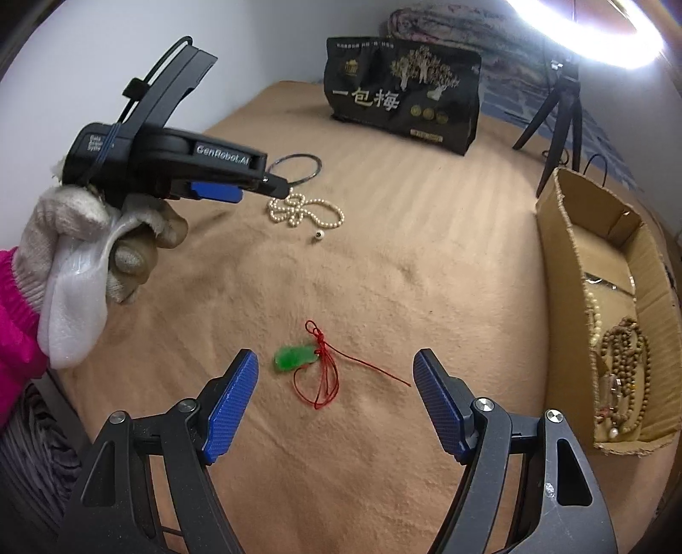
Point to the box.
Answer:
[567,239]

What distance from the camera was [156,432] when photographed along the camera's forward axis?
59mm

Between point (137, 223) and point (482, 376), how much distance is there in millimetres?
246

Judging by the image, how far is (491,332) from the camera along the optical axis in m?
0.168

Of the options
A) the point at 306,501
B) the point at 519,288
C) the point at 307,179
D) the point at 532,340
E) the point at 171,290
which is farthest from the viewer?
the point at 307,179

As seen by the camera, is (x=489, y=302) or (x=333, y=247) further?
(x=333, y=247)

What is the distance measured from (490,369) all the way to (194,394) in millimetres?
220

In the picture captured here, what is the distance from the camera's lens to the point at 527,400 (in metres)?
0.136

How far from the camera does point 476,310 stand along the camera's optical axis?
17.9cm

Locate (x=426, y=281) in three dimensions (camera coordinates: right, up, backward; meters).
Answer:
(0.070, 0.001, -0.197)

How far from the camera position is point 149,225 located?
13.4 centimetres

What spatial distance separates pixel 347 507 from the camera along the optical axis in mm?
119

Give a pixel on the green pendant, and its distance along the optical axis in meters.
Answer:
[294, 357], 0.174 meters

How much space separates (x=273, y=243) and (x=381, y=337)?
0.130 m

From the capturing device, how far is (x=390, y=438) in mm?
141

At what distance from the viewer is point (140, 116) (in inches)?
3.56

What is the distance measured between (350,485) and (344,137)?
0.396 meters

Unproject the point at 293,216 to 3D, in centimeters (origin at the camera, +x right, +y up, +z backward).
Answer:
(-4.2, 6.5, -25.0)

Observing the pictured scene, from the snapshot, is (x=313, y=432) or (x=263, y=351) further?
(x=263, y=351)
